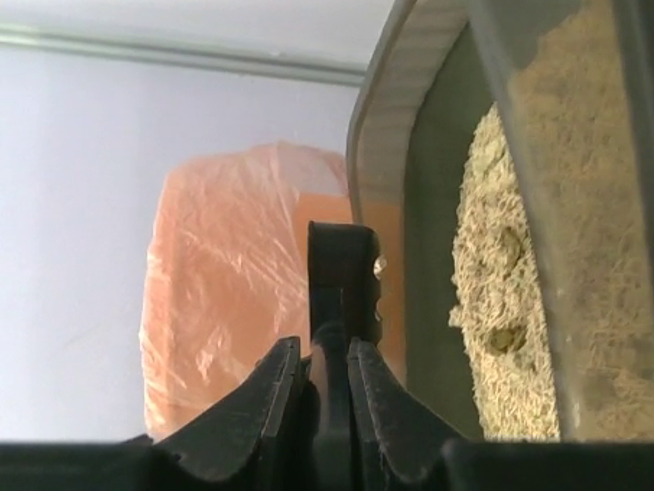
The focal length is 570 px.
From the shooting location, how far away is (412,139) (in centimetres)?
42.9

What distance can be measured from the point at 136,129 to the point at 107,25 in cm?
15.2

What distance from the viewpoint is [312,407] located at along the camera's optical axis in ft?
0.366

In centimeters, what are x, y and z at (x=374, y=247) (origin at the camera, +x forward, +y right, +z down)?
(20.9, 1.8, 0.1)

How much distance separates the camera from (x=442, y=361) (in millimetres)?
398

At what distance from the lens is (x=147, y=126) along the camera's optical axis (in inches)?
35.20

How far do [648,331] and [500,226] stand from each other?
0.196 m

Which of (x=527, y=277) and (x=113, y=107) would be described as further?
(x=113, y=107)

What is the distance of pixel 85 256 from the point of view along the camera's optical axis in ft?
2.842

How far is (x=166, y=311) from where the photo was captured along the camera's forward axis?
0.408 m

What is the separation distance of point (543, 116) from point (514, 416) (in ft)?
0.646

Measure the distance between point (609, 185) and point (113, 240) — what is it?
31.91 inches

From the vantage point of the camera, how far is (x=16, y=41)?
85.6 centimetres

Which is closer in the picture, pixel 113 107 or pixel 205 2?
pixel 205 2

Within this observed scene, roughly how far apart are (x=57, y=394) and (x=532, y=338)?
2.523 ft

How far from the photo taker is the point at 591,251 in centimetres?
17.5

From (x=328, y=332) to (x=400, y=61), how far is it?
0.219m

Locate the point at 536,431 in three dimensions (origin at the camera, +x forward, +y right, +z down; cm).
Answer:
(30.3, 11.5, 10.2)

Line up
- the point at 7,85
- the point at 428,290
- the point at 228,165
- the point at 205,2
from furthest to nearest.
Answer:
the point at 7,85
the point at 205,2
the point at 228,165
the point at 428,290

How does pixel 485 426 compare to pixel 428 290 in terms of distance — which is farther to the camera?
pixel 428 290

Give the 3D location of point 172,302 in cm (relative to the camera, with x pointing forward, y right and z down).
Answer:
(40.8, -11.1, 4.1)

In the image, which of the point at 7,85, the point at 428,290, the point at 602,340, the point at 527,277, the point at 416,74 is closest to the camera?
the point at 602,340

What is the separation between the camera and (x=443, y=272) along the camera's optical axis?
0.420 m
